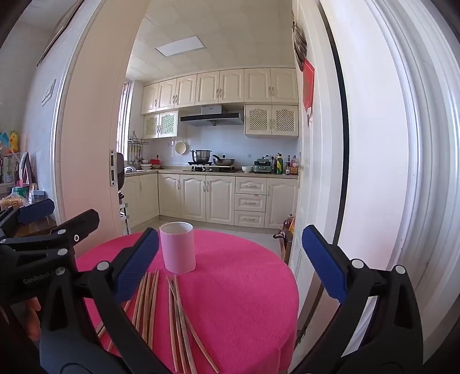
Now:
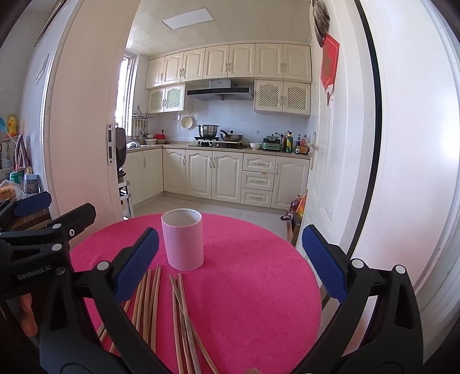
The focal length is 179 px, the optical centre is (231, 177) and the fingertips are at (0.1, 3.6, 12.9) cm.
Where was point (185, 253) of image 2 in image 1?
[180, 258]
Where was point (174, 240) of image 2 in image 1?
[170, 246]
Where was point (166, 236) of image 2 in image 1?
[164, 243]
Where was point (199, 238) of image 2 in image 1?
[192, 245]
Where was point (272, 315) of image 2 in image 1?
[253, 307]
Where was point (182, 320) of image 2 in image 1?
[176, 309]
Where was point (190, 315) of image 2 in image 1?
[183, 306]
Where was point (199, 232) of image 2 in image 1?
[191, 240]
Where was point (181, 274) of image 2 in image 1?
[176, 275]
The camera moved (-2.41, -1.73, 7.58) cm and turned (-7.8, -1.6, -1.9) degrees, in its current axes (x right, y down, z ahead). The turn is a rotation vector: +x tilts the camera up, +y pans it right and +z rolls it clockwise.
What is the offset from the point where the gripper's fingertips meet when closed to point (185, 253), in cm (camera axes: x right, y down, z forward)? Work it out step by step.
Same point in image 1: (180, 258)
Lens distortion: too large to triangulate
Depth by eye ~ 30.4 cm
Right of the camera ~ -8.5 cm
Down from the camera ~ 14.2 cm
Offset = (right, down, depth) - fingertips = (-8.5, 14.2, 30.4) - (0.1, 3.6, 12.9) = (-8.6, 10.6, 17.5) cm
Between the fingers? no
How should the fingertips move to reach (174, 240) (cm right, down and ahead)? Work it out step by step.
Same point in image 1: (170, 246)
Lens distortion: too large to triangulate
Depth by eye ~ 29.2 cm
Right of the camera ~ -10.1 cm
Down from the camera ~ 11.1 cm
Offset = (right, down, depth) - fingertips = (-10.1, 11.1, 29.2) - (0.1, 3.6, 12.9) = (-10.2, 7.5, 16.3) cm
Between the fingers? no
